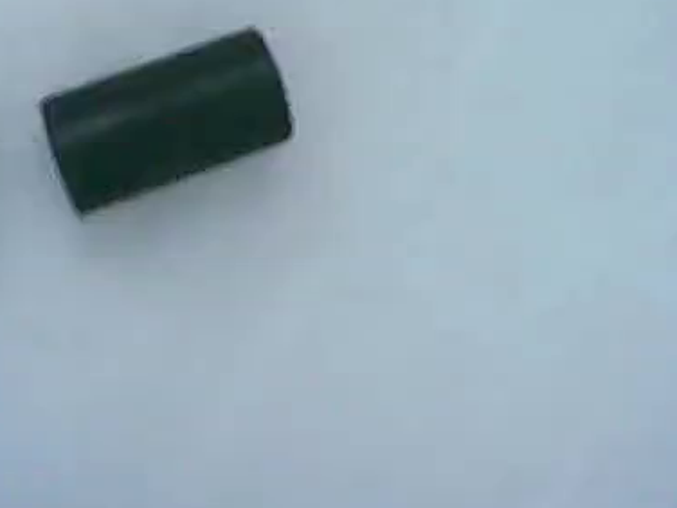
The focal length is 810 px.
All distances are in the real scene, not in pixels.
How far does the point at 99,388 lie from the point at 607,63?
21.2cm

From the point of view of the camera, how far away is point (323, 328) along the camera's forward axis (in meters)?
0.290

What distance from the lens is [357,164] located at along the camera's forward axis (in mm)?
289

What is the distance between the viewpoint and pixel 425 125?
0.947ft

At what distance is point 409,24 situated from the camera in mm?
285

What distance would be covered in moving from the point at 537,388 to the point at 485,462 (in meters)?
0.032

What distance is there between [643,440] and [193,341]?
16.1 centimetres

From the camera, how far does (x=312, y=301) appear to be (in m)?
0.289

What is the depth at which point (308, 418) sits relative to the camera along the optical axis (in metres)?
0.290

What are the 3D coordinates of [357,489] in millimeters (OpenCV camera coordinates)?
(6, 82, 292)

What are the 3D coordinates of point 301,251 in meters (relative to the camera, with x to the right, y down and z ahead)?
(-0.013, -0.001, 0.289)

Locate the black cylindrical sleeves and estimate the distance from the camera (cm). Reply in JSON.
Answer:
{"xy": [164, 119], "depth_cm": 23.8}

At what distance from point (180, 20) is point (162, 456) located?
0.154 m

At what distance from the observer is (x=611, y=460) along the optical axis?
0.298 m

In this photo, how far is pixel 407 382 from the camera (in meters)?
0.293
